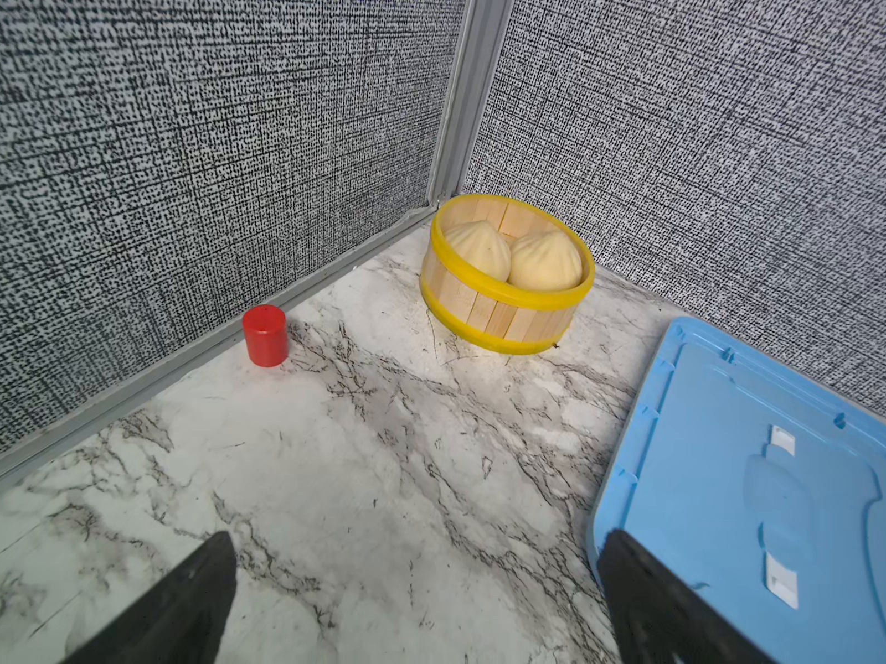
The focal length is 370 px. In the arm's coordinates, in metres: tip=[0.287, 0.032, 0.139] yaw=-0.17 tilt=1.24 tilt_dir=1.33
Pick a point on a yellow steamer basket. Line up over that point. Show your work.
Yellow steamer basket: pixel (513, 321)
Going straight down, the gripper lands at: (359, 642)
Error right in the picture ≈ 0.110 m
Error up in the picture ≈ 0.208 m
Picture right, in the arm's axes = (cos(yaw), sin(yaw)) = (cos(-0.17), sin(-0.17)) = (0.986, -0.169)
Picture up, in the arm's axes = (-sin(yaw), cos(yaw)) = (0.169, 0.986)
Move = error right × picture right + error up × picture up = 0.110 × (0.986, -0.169) + 0.208 × (0.169, 0.986) = (0.144, 0.186) m
New position = tip + move = (0.287, 0.032) + (0.144, 0.186) = (0.431, 0.218) m
Distance to move = √(0.144² + 0.186²) = 0.235 m
Lined up before the move (within 0.02 m)? 0.235 ≥ 0.02, so no
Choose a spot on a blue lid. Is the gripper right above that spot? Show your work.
Blue lid: pixel (767, 489)
Going straight down, the gripper lands at: (359, 642)
Error right in the picture ≈ 0.316 m
Error up in the picture ≈ 0.095 m
Picture right, in the arm's axes = (cos(yaw), sin(yaw)) = (cos(-0.17), sin(-0.17)) = (0.986, -0.169)
Picture up, in the arm's axes = (-sin(yaw), cos(yaw)) = (0.169, 0.986)
Move = error right × picture right + error up × picture up = 0.316 × (0.986, -0.169) + 0.095 × (0.169, 0.986) = (0.328, 0.040) m
New position = tip + move = (0.287, 0.032) + (0.328, 0.040) = (0.615, 0.072) m
Distance to move = √(0.328² + 0.040²) = 0.330 m
Lined up (within 0.02 m)? 0.330 ≥ 0.02, so no
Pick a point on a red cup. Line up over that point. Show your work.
Red cup: pixel (265, 319)
Going straight down, the gripper lands at: (359, 642)
Error right in the picture ≈ -0.088 m
Error up in the picture ≈ 0.172 m
Picture right, in the arm's axes = (cos(yaw), sin(yaw)) = (cos(-0.17), sin(-0.17)) = (0.986, -0.169)
Picture up, in the arm's axes = (-sin(yaw), cos(yaw)) = (0.169, 0.986)
Move = error right × picture right + error up × picture up = -0.088 × (0.986, -0.169) + 0.172 × (0.169, 0.986) = (-0.058, 0.184) m
New position = tip + move = (0.287, 0.032) + (-0.058, 0.184) = (0.229, 0.216) m
Distance to move = √((-0.058)² + 0.184²) = 0.193 m
Lined up before the move (within 0.02 m)? 0.193 ≥ 0.02, so no
